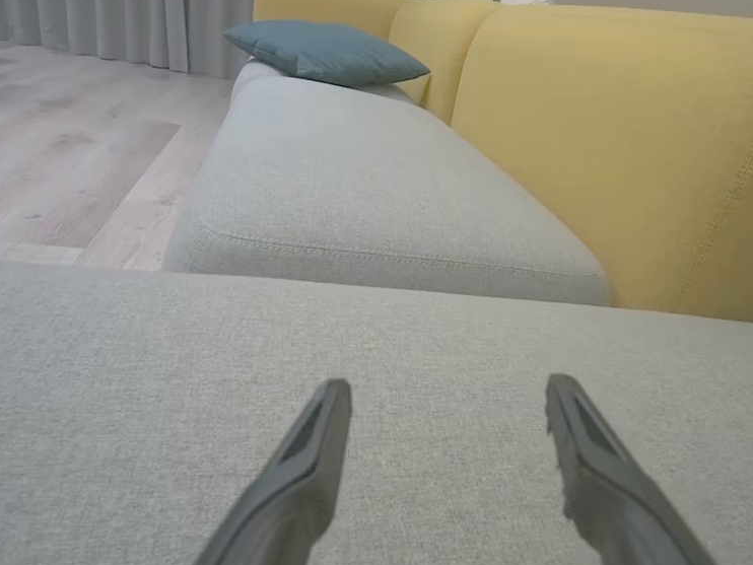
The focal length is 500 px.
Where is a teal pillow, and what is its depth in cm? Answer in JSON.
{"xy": [326, 52], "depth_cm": 144.4}
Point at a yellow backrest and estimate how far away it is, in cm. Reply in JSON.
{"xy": [709, 136], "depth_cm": 60.2}
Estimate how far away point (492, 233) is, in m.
0.646
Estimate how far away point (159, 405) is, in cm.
23.4
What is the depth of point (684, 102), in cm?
64.4
